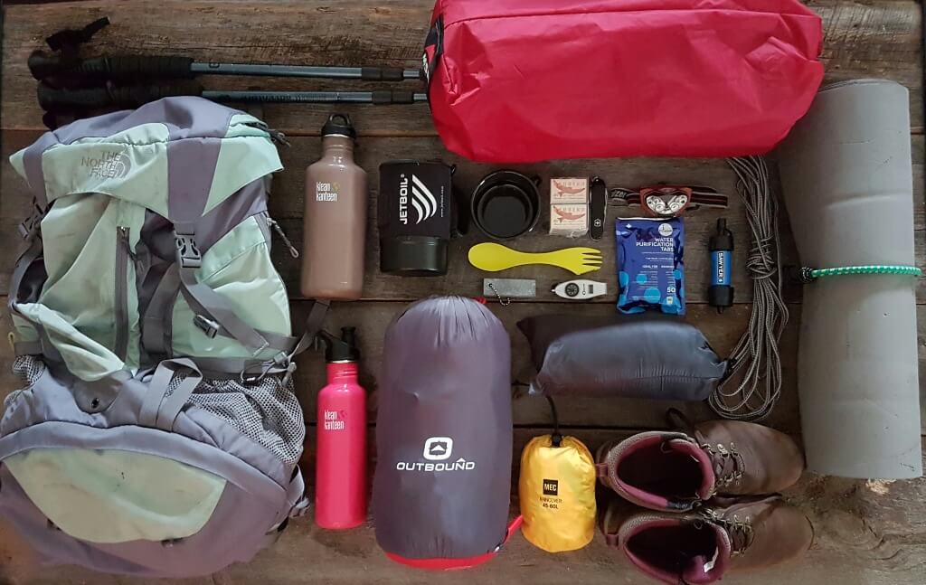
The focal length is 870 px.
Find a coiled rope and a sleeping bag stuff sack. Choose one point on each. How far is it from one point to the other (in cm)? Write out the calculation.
Coiled rope: at (767, 310), depth: about 132.4 cm
Sleeping bag stuff sack: at (442, 436), depth: about 118.2 cm
Gap in the image plane: about 51.9 cm
Depth gap = 132.4 - 118.2 = 14.2 cm
Distance = sqrt(gap in the image plane^2 + depth gap^2) = sqrt(51.9^2 + 14.2^2) = 53.8 cm
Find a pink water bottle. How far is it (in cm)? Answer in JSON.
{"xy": [341, 438], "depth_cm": 127.2}
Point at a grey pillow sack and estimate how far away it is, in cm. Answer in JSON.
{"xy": [621, 357], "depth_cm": 125.5}
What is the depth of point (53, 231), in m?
1.22
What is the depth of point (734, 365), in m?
1.33
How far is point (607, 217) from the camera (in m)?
1.36
